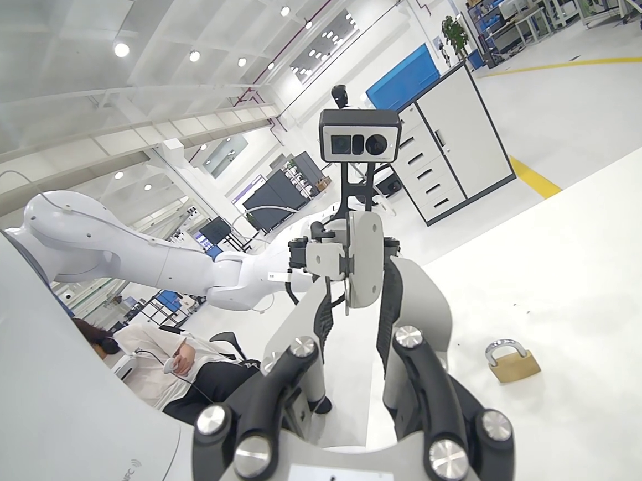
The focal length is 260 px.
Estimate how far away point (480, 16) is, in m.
4.732
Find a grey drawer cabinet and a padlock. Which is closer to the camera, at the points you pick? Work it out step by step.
Grey drawer cabinet: pixel (455, 148), depth ≈ 202.0 cm
Padlock: pixel (513, 366), depth ≈ 27.9 cm
Depths: 27.9 < 202.0
Answer: padlock
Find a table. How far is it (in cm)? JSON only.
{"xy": [593, 249], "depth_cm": 33.2}
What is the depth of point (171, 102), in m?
4.939
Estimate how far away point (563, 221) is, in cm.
40.2
